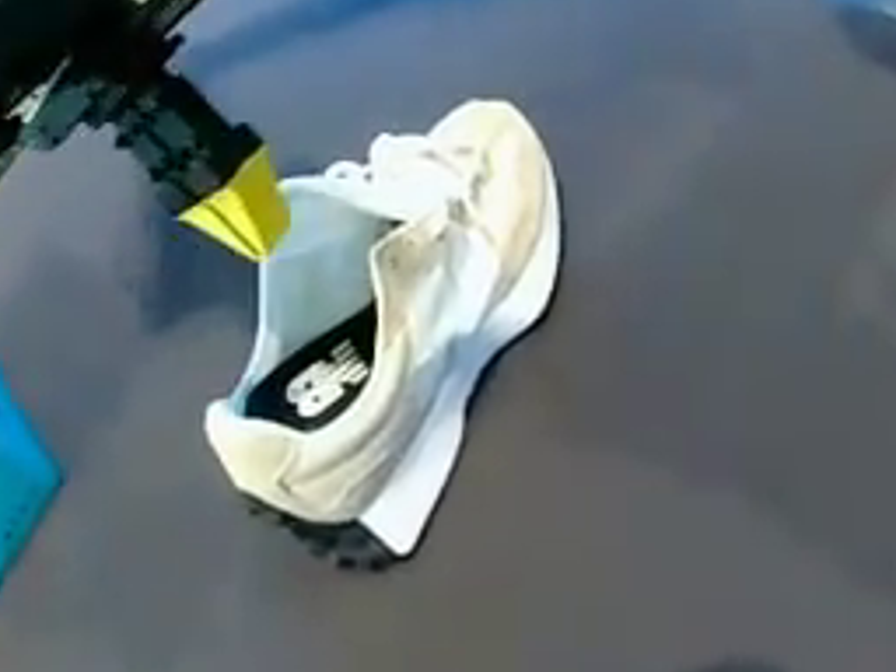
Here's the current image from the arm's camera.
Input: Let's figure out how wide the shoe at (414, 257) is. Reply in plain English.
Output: 13.3 cm, roughly.
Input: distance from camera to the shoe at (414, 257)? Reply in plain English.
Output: 33.5 cm, roughly.
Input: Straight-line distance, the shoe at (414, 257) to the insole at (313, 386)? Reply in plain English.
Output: That's roughly 8.1 cm.
